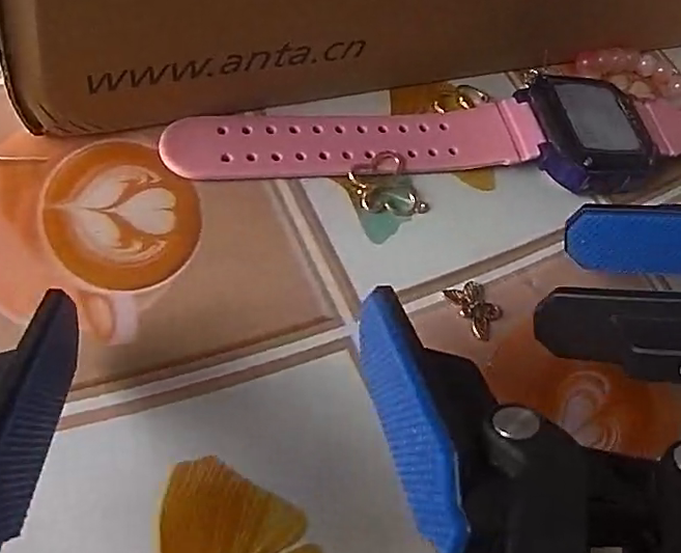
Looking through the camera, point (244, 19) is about 0.141 m away.
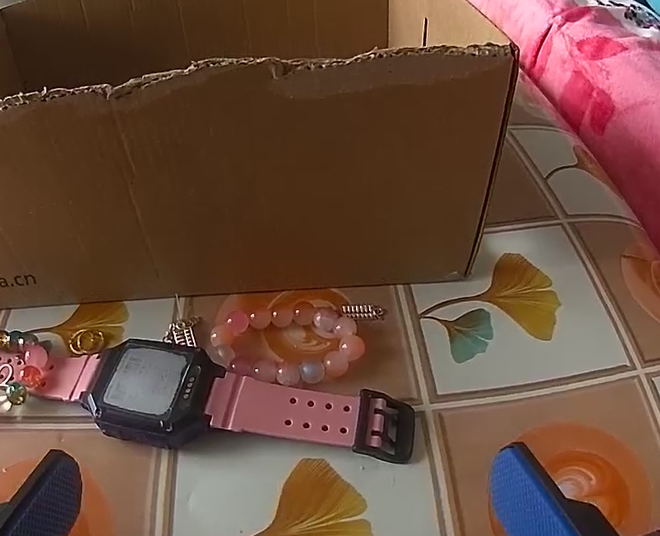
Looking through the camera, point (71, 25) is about 0.326 m away.
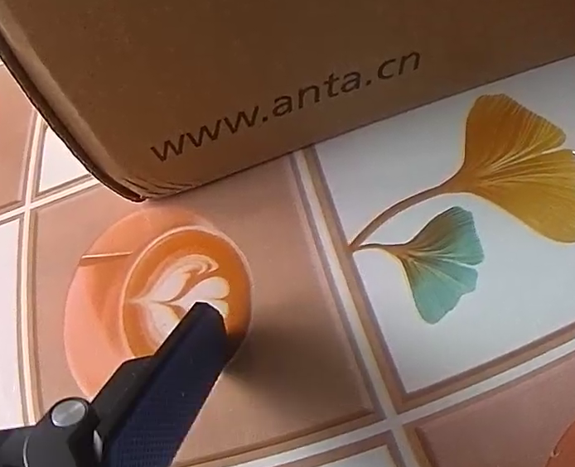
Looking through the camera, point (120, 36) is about 0.101 m away.
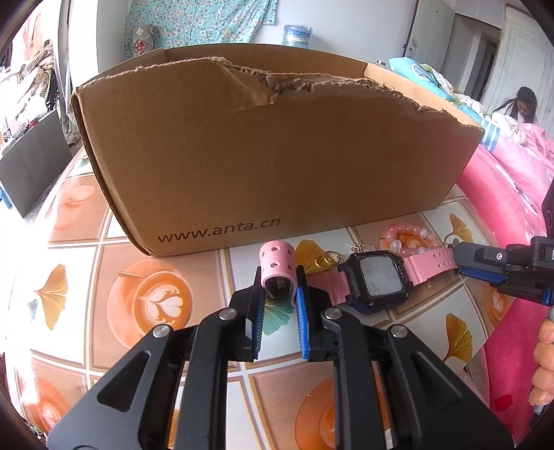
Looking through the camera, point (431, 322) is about 0.119 m away.
